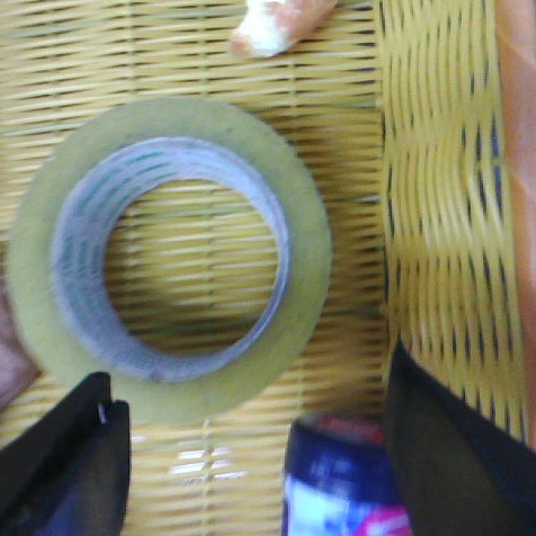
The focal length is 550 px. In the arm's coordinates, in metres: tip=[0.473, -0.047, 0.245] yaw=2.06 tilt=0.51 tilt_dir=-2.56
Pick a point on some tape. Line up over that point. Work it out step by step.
Tape: at (169, 257)
Where the gripper would land: (266, 384)
Error right in the picture ≈ -0.042 m
Error up in the picture ≈ 0.052 m
Picture right, in the arm's axes = (cos(yaw), sin(yaw)) = (cos(2.06), sin(2.06)) = (-0.470, 0.883)
Picture up, in the arm's axes = (-sin(yaw), cos(yaw)) = (-0.883, -0.470)
Move = error right × picture right + error up × picture up = -0.042 × (-0.470, 0.883) + 0.052 × (-0.883, -0.470) = (-0.026, -0.062) m
Target = tip + move = (0.473, -0.047) + (-0.026, -0.062) = (0.447, -0.109) m
Length of the move = √((-0.026)² + (-0.062)²) = 0.067 m
Lined up to begin with (within 0.02 m)? 0.067 ≥ 0.02, so no
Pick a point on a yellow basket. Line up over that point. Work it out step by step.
Yellow basket: at (459, 203)
Where the gripper would land: (266, 384)
Error right in the picture ≈ 0.070 m
Error up in the picture ≈ 0.060 m
Picture right, in the arm's axes = (cos(yaw), sin(yaw)) = (cos(2.06), sin(2.06)) = (-0.470, 0.883)
Picture up, in the arm's axes = (-sin(yaw), cos(yaw)) = (-0.883, -0.470)
Move = error right × picture right + error up × picture up = 0.070 × (-0.470, 0.883) + 0.060 × (-0.883, -0.470) = (-0.086, 0.034) m
Target = tip + move = (0.473, -0.047) + (-0.086, 0.034) = (0.387, -0.013) m
Length of the move = √((-0.086)² + 0.034²) = 0.092 m
Lined up to begin with (within 0.02 m)? 0.092 ≥ 0.02, so no
